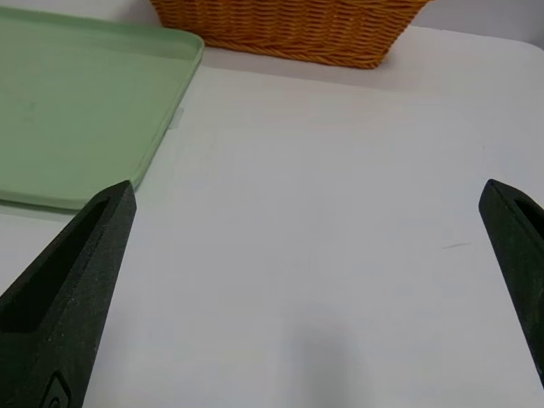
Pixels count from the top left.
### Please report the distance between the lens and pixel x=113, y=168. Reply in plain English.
I'd say 29.0 centimetres.

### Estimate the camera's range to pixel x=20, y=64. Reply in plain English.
Pixel x=20, y=64 sits about 37.8 centimetres away.

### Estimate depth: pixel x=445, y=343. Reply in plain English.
Estimated at 22.1 centimetres.

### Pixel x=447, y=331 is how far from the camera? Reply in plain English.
Roughly 22.6 centimetres from the viewpoint.

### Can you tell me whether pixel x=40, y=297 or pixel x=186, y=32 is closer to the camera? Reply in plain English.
I'd say pixel x=40, y=297.

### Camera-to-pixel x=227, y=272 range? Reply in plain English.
23.9 centimetres, roughly.

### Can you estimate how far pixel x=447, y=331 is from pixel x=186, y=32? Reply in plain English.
The distance is about 35.9 centimetres.

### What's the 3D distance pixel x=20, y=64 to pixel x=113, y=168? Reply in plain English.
roughly 16.9 centimetres

